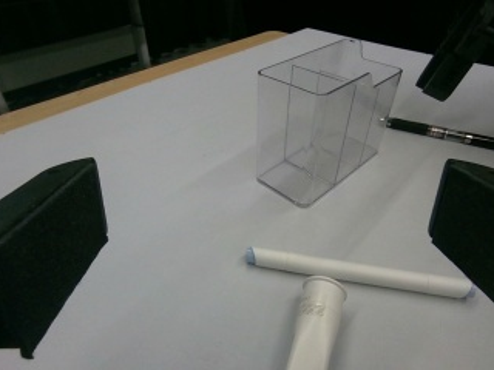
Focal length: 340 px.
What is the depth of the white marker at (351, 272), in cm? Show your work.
Actual span: about 14.7 cm
Edge pixels: (245, 257), (471, 290)
Span in pixels = sqrt((471 - 245)^2 + (290 - 257)^2) = 228 px
Depth = focal length * actual span / span in pixels = 340 * 14.7 / 228 = 21.9 cm
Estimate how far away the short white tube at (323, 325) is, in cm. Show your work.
Actual span: about 2.4 cm
Edge pixels: (295, 320), (339, 329)
Span in pixels = sqrt((339 - 295)^2 + (329 - 320)^2) = 45 px
Depth = focal length * actual span / span in pixels = 340 * 2.4 / 45 = 18.1 cm
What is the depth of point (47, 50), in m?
1.542
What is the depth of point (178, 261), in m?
0.243
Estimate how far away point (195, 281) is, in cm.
22.9
